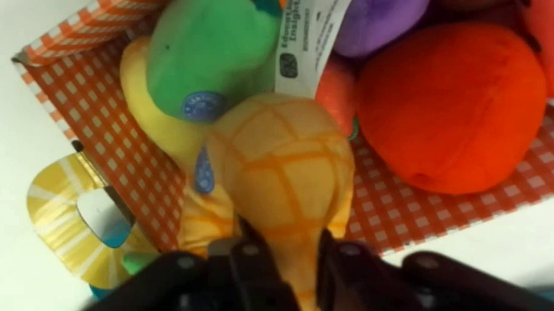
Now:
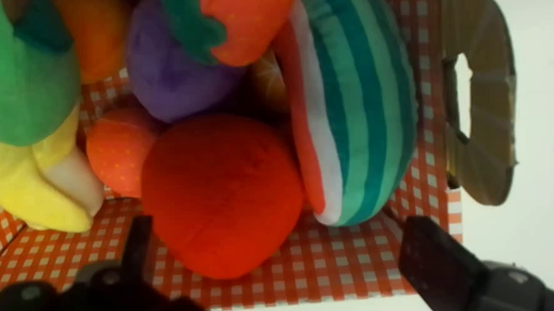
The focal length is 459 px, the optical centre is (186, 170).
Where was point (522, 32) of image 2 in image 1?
out of view
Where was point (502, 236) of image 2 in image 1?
out of view
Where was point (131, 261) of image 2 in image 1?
on the gripper
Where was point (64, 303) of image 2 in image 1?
on the gripper
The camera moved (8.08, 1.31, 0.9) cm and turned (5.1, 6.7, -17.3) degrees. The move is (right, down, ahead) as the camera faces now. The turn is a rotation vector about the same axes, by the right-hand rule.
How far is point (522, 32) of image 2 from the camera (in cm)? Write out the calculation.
In image 1: out of view, so can't triangulate
Depth by eye ≈ 25.4 cm
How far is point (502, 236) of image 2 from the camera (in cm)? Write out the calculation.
In image 1: out of view, so can't triangulate
Depth by eye ≈ 30.7 cm
